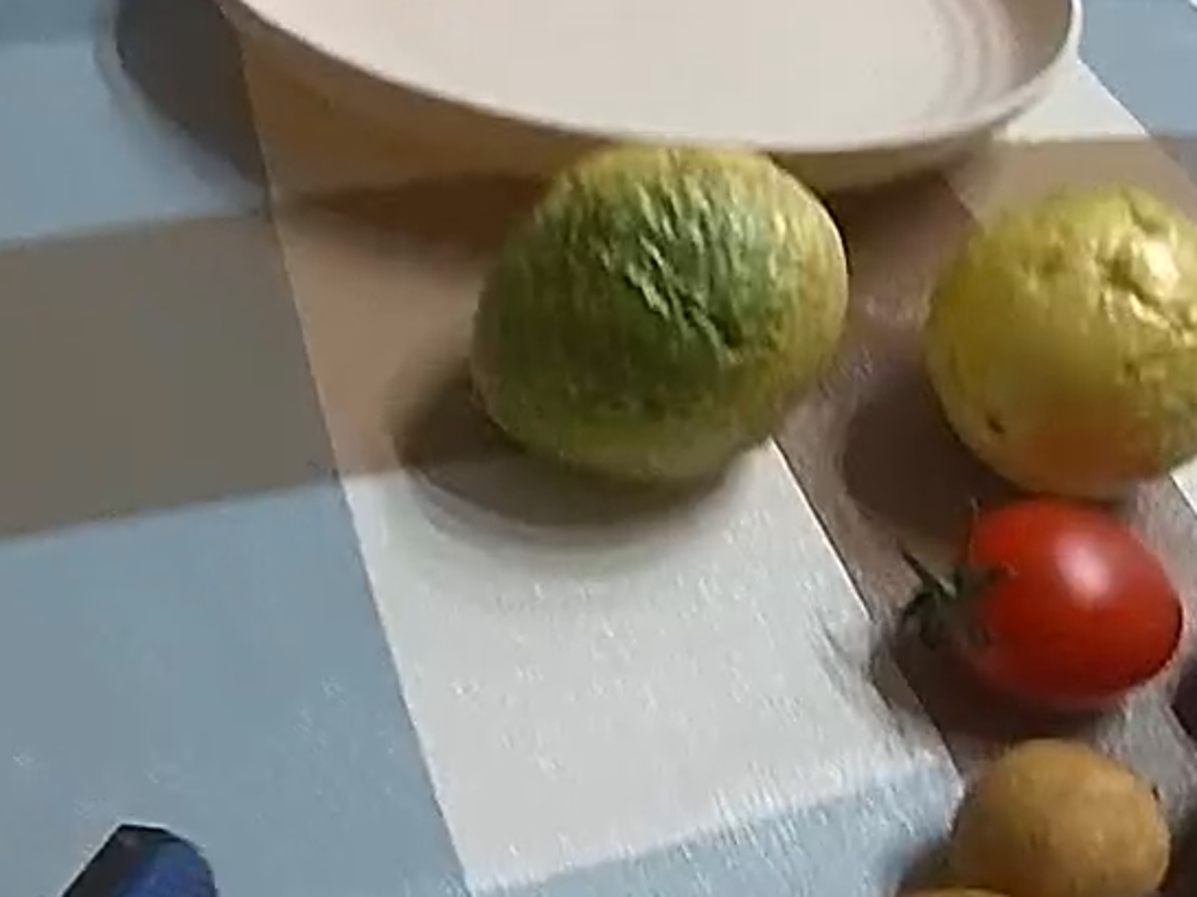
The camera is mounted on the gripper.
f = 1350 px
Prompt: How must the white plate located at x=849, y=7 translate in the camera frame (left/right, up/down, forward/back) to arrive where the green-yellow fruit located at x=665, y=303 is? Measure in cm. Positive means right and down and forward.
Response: (-3.7, 9.7, -15.3)

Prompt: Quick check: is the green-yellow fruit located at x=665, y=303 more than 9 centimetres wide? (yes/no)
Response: No

